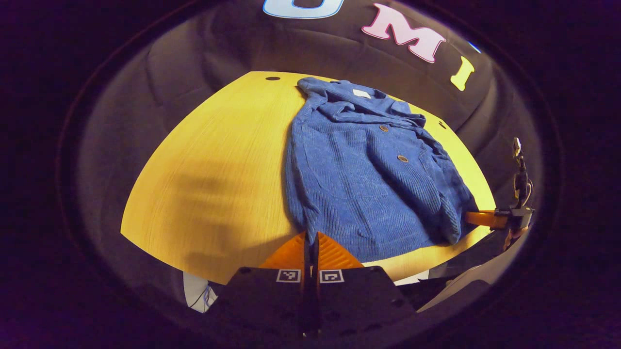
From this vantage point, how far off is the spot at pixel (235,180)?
It's about 0.196 m away.
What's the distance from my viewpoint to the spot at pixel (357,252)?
The depth is 0.151 m.
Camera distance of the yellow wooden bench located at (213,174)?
It's about 0.195 m away.
